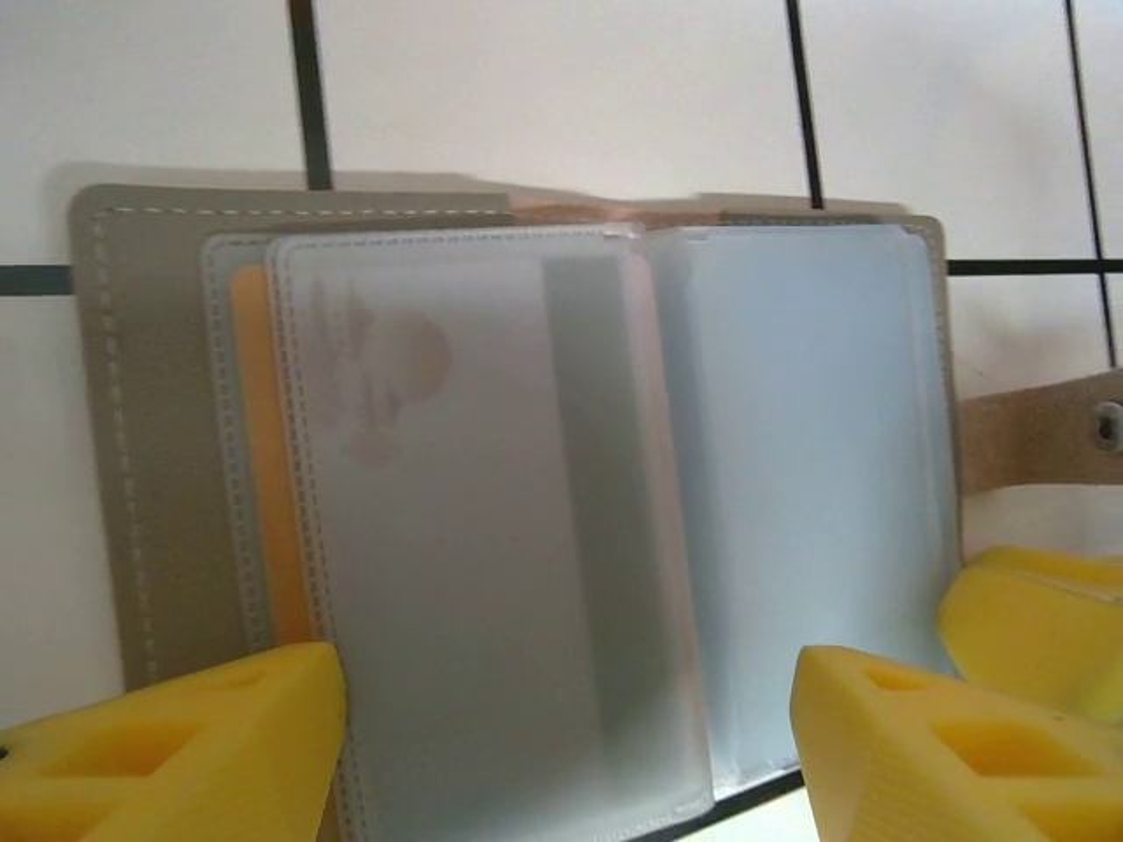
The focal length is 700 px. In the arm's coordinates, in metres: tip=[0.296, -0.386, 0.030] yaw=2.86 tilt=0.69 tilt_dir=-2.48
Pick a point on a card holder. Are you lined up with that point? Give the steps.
Card holder: pixel (157, 441)
Going straight down, the gripper lands at: (541, 662)
Error right in the image ≈ -0.051 m
Error up in the image ≈ 0.032 m
Image right, in the arm's axes = (cos(yaw), sin(yaw)) = (cos(2.86), sin(2.86)) = (-0.961, 0.278)
Image up, in the arm's axes = (-sin(yaw), cos(yaw)) = (-0.278, -0.961)
Move = error right × image right + error up × image up = -0.051 × (-0.961, 0.278) + 0.032 × (-0.278, -0.961) = (0.040, -0.045) m
Goal = tip + move = (0.296, -0.386) + (0.040, -0.045) = (0.336, -0.431) m
Length of the move = √(0.040² + (-0.045)²) = 0.060 m
Lined up (within 0.02 m)? 0.060 ≥ 0.02, so no
